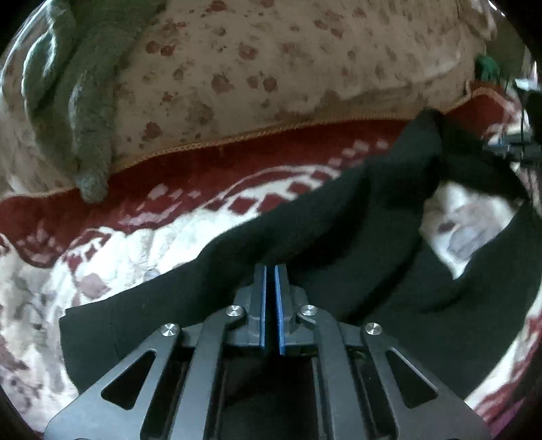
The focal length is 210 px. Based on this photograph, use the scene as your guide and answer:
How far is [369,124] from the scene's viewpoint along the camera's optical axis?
0.277 meters

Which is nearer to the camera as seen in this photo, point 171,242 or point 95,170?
point 171,242

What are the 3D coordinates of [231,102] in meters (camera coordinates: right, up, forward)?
(-0.050, 0.160, 0.244)

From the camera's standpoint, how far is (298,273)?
12.8 cm

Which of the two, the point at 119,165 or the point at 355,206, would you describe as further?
the point at 119,165

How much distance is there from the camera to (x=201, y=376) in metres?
0.047

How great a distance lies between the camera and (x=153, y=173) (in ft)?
0.799

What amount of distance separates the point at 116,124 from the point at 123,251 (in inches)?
7.34

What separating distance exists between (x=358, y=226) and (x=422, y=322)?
8.6 centimetres

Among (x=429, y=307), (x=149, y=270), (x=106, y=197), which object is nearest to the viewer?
(x=429, y=307)

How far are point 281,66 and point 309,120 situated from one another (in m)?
0.092

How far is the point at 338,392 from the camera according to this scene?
42mm

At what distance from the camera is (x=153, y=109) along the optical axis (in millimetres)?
223

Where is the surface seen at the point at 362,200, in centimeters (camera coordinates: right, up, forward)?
(6.7, 1.5, 13.8)

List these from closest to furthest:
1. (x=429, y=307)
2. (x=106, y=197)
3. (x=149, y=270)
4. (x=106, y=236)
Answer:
(x=429, y=307) → (x=149, y=270) → (x=106, y=236) → (x=106, y=197)

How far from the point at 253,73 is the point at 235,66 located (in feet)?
0.087

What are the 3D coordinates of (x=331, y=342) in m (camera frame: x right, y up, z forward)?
(0.022, -0.042, 0.062)

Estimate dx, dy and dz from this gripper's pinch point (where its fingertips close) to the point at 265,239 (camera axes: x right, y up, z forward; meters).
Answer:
(-0.002, 0.024, 0.000)

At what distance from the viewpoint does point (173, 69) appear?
0.205 meters

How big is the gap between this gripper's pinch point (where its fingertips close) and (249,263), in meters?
0.015

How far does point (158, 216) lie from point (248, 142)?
153 millimetres

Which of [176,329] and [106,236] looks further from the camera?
[106,236]

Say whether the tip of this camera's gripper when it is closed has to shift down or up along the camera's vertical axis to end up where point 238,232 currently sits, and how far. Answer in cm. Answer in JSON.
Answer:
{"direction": "up", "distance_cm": 2.8}

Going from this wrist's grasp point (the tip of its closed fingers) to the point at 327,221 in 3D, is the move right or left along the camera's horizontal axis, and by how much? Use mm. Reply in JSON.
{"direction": "right", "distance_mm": 37}

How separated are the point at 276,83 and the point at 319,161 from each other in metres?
0.130

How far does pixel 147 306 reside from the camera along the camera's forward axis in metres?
0.120

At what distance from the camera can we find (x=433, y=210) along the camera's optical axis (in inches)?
6.26
